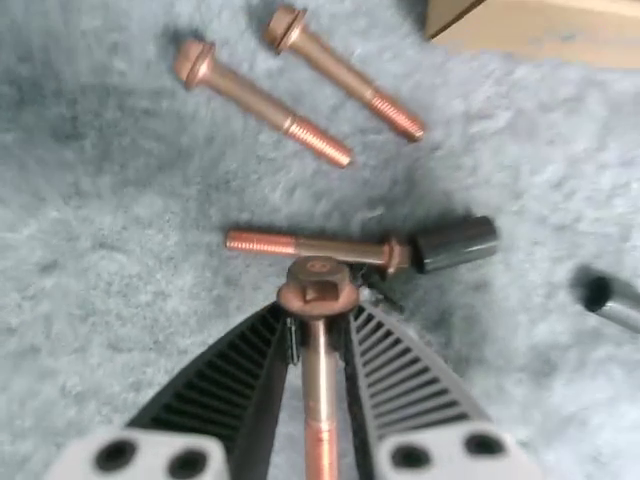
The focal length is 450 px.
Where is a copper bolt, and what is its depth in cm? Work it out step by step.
Pixel: (196, 67)
Edges: (177, 54), (322, 130)
Span in the image = sqrt((322 - 177)**2 + (130 - 54)**2) = 164 px
True span ~ 5.9 cm
Depth = focal length * true span / span in the image = 450 * 5.9 / 164 = 16.2 cm
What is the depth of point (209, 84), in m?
0.165
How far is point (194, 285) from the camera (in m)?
0.181
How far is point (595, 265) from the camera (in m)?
0.215
